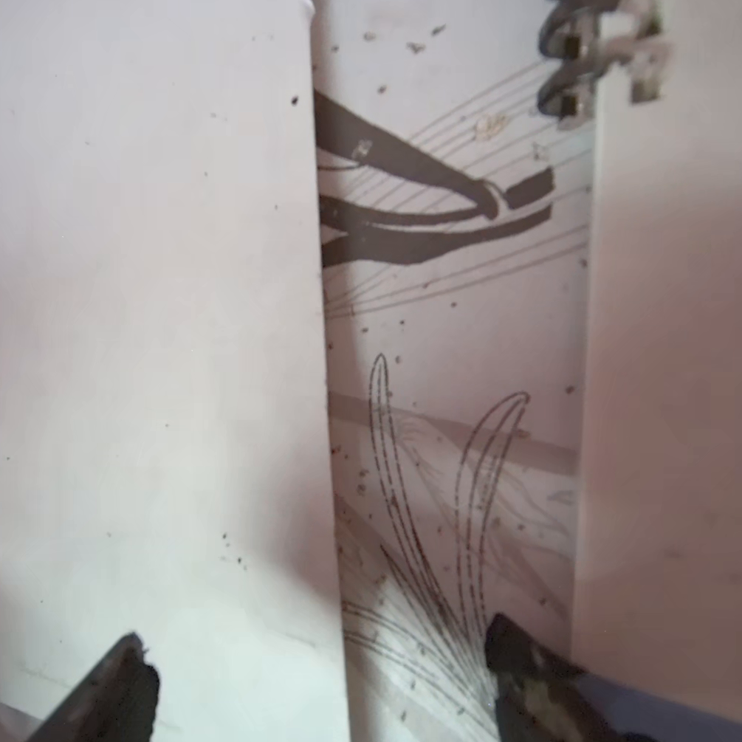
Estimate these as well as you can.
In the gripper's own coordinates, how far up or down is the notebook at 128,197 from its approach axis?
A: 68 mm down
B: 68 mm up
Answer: B
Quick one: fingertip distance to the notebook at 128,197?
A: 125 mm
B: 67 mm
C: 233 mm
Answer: A
